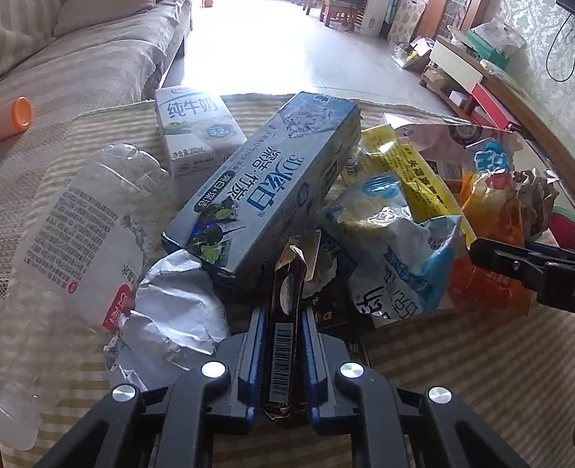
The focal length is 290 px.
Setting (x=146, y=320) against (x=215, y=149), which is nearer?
(x=146, y=320)

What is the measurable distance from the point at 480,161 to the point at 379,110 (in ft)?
0.54

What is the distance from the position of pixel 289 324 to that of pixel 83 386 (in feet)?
0.38

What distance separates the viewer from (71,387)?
0.345 ft

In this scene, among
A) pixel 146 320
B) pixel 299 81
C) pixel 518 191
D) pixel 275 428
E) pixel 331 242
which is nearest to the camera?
pixel 146 320

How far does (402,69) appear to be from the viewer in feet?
5.98

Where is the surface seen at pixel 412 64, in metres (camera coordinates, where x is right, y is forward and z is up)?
(0.959, 1.791, 1.299)

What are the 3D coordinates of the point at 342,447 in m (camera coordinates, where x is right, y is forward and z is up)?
(0.028, 0.114, -0.106)

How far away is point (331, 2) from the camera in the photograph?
212.8cm

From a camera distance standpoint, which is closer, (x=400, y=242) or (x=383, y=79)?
(x=400, y=242)

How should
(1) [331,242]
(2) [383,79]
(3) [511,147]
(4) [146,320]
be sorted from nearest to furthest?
(4) [146,320]
(1) [331,242]
(3) [511,147]
(2) [383,79]

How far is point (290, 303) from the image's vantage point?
0.11 meters

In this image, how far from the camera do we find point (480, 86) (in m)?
1.14

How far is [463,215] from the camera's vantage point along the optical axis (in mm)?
155

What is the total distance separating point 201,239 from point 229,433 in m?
0.09

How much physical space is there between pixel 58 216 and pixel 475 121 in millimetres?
1741

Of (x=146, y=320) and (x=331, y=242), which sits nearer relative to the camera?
(x=146, y=320)

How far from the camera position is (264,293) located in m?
0.12

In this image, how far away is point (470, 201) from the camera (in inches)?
6.63

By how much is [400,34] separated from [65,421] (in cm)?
313.0

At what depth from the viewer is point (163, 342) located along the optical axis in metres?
0.09

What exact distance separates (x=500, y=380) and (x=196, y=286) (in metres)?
0.20

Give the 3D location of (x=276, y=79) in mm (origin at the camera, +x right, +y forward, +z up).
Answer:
(-53, 1318, 782)
